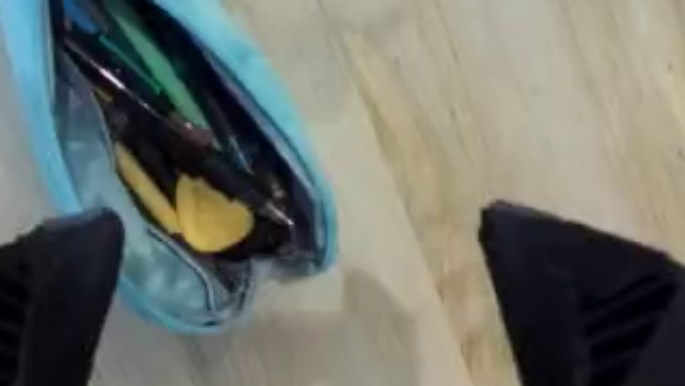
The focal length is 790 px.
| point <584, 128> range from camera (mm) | 469 |
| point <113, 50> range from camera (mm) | 357 |
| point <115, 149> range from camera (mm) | 357 |
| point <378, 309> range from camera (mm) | 426 |
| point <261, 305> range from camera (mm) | 409 |
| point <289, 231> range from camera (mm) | 370 |
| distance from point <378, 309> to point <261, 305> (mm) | 63 |
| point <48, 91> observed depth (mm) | 299 |
